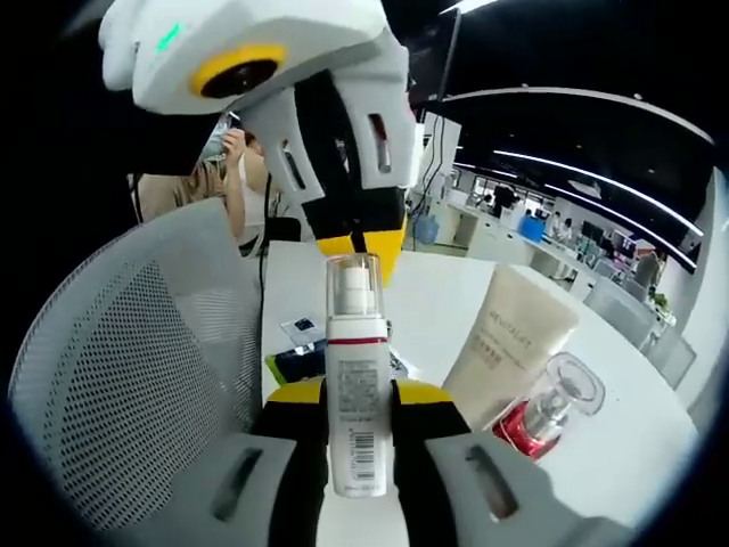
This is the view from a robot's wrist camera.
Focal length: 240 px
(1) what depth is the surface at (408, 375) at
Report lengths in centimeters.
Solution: 27.3 cm
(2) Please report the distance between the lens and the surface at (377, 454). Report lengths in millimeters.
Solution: 85 mm
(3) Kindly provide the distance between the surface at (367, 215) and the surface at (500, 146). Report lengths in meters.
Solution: 5.723 m
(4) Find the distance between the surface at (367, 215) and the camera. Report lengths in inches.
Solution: 4.4 in
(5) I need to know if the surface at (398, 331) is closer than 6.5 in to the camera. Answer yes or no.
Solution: no
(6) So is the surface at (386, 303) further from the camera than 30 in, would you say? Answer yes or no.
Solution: no
